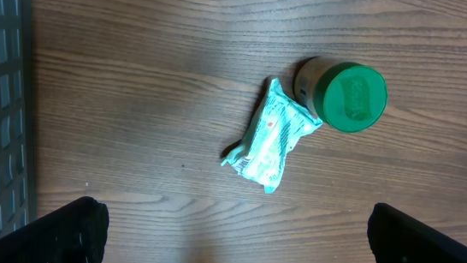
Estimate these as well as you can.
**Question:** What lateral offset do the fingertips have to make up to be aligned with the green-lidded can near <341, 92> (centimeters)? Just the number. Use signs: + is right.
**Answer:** 9.7

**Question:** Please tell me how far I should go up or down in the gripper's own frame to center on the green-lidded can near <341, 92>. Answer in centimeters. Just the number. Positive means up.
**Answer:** -2.1

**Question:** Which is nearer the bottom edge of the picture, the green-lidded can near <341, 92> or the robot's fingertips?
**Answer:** the robot's fingertips

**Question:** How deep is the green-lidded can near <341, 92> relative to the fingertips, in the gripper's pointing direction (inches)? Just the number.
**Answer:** 6.6

